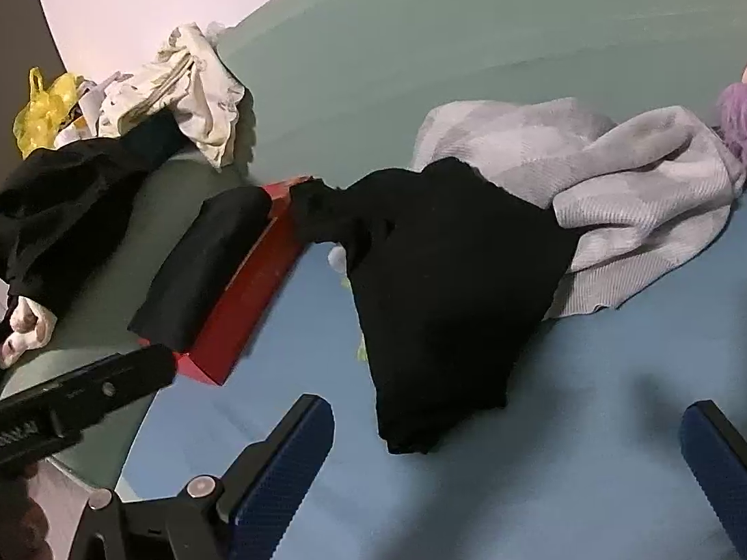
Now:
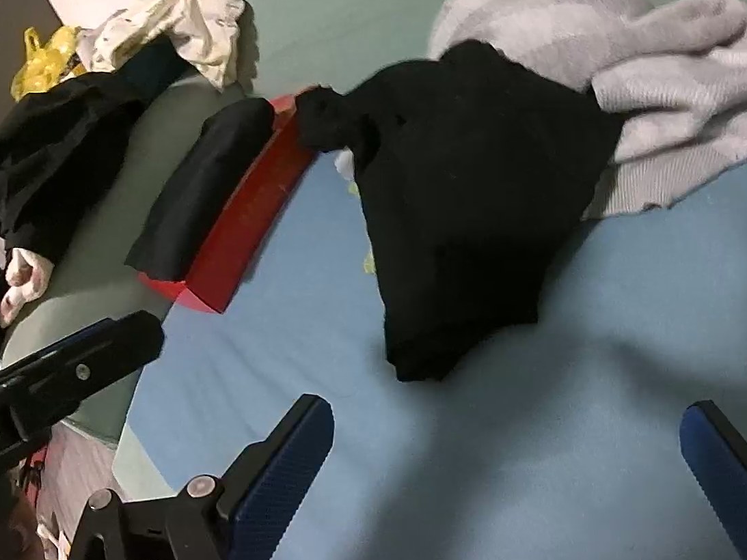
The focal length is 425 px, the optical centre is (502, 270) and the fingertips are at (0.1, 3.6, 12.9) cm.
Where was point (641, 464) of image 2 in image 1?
[605, 517]
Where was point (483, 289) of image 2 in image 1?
[462, 378]
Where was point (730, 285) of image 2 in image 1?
[671, 366]
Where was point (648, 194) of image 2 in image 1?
[599, 299]
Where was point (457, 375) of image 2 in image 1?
[440, 450]
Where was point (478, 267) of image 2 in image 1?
[458, 359]
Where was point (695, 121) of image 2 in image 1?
[639, 235]
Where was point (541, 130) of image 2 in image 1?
[510, 242]
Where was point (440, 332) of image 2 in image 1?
[424, 412]
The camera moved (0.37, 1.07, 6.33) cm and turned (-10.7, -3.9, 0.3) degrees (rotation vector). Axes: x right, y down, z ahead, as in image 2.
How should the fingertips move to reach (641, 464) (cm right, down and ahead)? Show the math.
Same point in image 1: (605, 517)
Lens distortion: too large to triangulate
Depth ~ 21.8 cm
Right of the camera ~ 8.0 cm
Down from the camera ~ 11.3 cm
Offset = (right, down, depth) - fingertips = (8.0, 11.3, 21.8) - (0.1, 3.6, 12.9) = (7.9, 7.7, 8.9) cm
Between the fingers? no
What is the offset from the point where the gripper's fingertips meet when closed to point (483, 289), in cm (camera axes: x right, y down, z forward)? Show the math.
Same point in image 1: (462, 378)
Lens distortion: small
Without the rotation = (462, 378) rotated by (10.7, 3.9, -0.3) degrees = (492, 296)
Parallax in x = 492 - 483 = 9 px, too small to triangulate
Depth ~ 29.3 cm
Right of the camera = (x - centre x) * depth / focal length = (483 - 502) * 29.3 / 425 = -1.3 cm
Down from the camera = (y - centre y) * depth / focal length = (289 - 270) * 29.3 / 425 = 1.3 cm
Offset = (right, down, depth) - fingertips = (-1.3, 1.3, 29.3) - (0.1, 3.6, 12.9) = (-1.4, -2.3, 16.4) cm
Between the fingers? no
